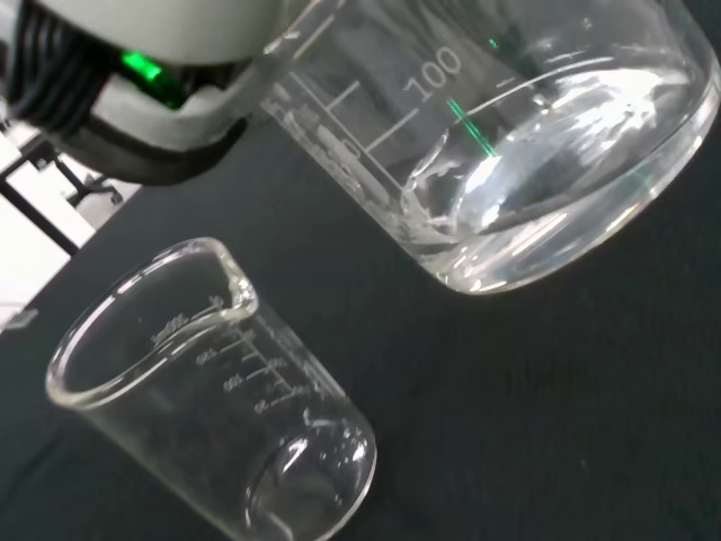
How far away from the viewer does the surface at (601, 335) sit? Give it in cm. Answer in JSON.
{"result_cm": 24.9}

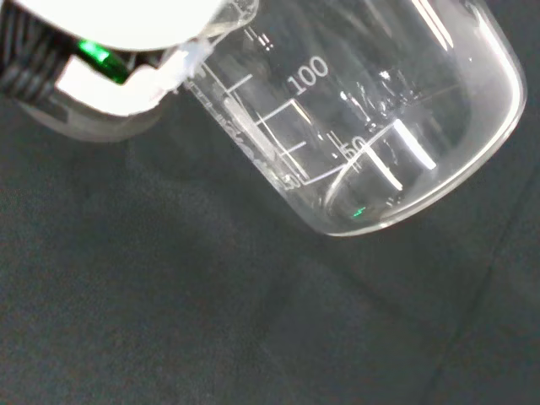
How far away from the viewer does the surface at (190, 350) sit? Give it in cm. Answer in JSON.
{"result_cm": 26.1}

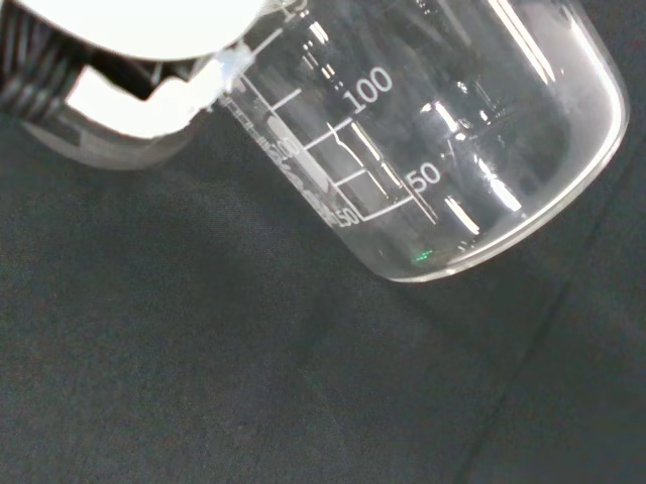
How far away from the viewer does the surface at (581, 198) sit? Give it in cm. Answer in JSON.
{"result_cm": 35.2}

